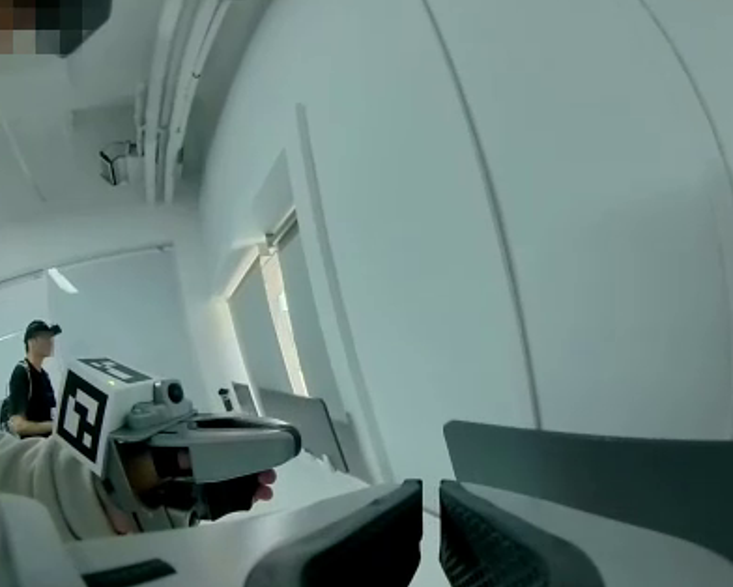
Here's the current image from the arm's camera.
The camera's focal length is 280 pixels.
measured depth of the spot at (249, 146): 121.2 cm
measured depth of the spot at (301, 380): 142.4 cm
measured depth of the spot at (556, 266): 32.8 cm
measured depth of the spot at (193, 513): 18.2 cm
measured depth of the spot at (496, 240): 39.8 cm
measured depth of the spot at (253, 472): 17.8 cm
